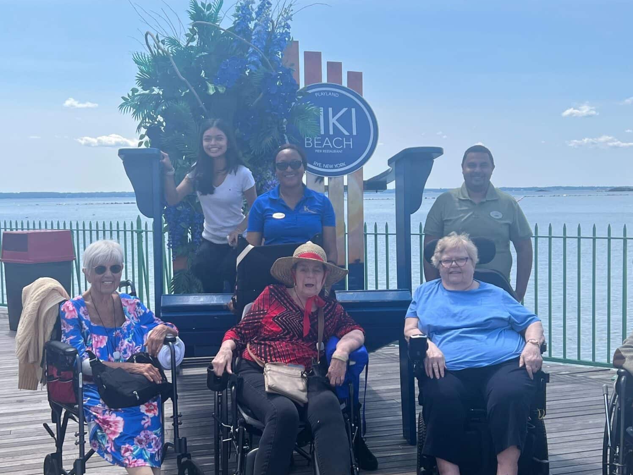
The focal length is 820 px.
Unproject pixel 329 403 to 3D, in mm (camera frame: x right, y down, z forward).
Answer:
(51, 640, 3185)

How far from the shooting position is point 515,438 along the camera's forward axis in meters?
3.21

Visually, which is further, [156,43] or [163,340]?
[156,43]

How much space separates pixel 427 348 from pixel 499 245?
1.08 meters

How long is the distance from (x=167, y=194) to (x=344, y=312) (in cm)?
164

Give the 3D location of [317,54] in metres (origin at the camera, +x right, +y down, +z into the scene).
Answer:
(0.01, -1.48, 6.62)

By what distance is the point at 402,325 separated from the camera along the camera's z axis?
13.6 feet

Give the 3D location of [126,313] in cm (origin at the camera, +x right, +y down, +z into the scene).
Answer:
(-84, 34, 363)

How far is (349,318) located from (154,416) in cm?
94

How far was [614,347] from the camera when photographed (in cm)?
1183

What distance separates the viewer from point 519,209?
14.3ft

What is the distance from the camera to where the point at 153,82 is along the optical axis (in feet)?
16.6

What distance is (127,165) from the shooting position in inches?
187

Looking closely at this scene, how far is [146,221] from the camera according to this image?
9.79 meters

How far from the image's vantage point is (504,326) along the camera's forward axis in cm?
359

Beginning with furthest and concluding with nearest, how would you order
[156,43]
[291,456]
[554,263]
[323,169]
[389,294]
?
[554,263]
[323,169]
[156,43]
[389,294]
[291,456]

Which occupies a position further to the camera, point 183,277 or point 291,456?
point 183,277

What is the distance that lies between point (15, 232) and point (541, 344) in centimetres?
610

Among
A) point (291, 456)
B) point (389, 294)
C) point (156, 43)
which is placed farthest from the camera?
point (156, 43)

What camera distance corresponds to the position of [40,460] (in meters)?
4.18

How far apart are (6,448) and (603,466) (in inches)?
119

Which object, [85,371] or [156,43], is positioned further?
[156,43]

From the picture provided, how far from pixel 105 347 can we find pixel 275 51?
2380mm
